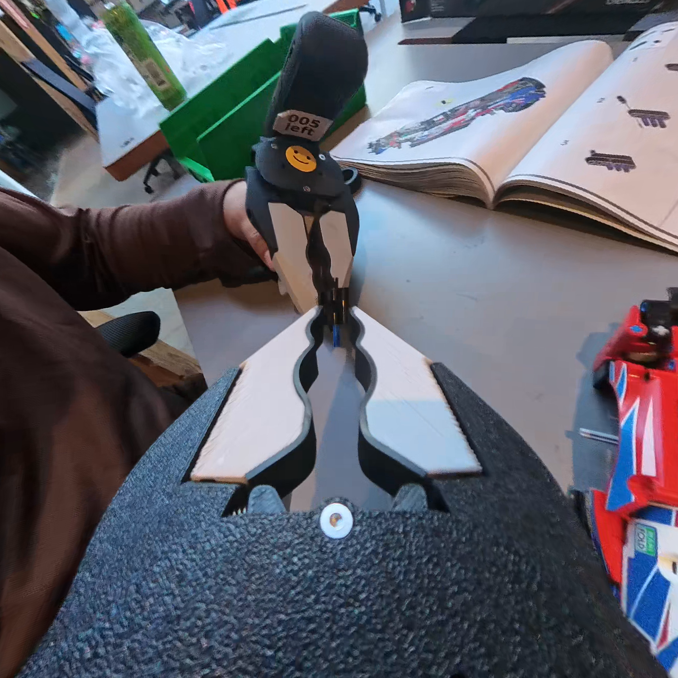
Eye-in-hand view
### What is the distance between the camera and the surface at (56, 85)? In m, please. Roughly is fine.
2.08

### I want to know how far the surface at (8, 610) is from the camera. In m, please. Roughly is fine.
0.18

### distance from camera to the surface at (343, 285)? In m, please. Roughly is fine.
0.22

### So how far is the surface at (343, 285) from the surface at (81, 601)? In m, please. Roughly is fine.
0.19

### depth of the surface at (414, 96)
In m, please. Roughly is fine.
0.41

### For the surface at (251, 5) and the surface at (81, 601), which is farther from the camera?
surface at (251, 5)

### Could you estimate how far the surface at (192, 22) is from the camera? In m, please. Roughly is fine.
4.34

### How far from the surface at (8, 610) is the surface at (56, 85)? In m, please. Roughly is fine.
3.34

